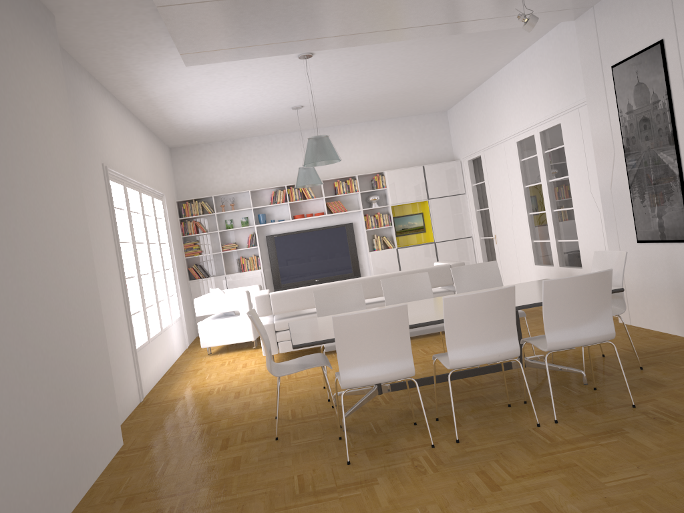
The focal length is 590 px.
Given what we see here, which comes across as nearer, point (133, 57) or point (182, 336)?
point (133, 57)

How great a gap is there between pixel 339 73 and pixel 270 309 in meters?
3.18

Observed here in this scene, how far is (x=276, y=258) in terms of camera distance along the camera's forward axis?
11.1 metres

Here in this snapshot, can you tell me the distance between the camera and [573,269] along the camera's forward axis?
7634mm

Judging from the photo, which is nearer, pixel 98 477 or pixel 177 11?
pixel 98 477

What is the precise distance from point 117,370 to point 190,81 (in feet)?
11.4

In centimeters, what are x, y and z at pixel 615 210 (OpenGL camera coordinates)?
(287, 35, -622)

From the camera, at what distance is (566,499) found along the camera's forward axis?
2.81 metres

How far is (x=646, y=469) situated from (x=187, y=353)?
7.17 metres

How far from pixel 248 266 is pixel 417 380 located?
6614 mm

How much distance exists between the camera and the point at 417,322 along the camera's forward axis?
4.12 metres

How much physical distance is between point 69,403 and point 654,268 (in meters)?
5.20

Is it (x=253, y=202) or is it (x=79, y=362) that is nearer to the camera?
(x=79, y=362)

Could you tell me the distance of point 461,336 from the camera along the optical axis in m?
3.75

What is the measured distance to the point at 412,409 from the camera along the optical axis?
13.7 ft

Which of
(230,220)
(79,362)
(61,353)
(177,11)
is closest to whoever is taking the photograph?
(61,353)

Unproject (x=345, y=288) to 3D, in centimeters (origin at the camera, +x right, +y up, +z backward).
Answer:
(4, -42, -569)

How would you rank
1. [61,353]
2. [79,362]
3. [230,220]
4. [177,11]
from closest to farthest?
[61,353] < [79,362] < [177,11] < [230,220]

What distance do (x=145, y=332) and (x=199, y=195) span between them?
457 cm

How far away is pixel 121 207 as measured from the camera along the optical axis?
6.88 metres

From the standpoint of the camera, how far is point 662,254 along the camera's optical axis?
557 cm

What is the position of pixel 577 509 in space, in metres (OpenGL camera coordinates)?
(1.08, -1.21, -2.71)

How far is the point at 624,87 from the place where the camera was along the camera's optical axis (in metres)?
5.72
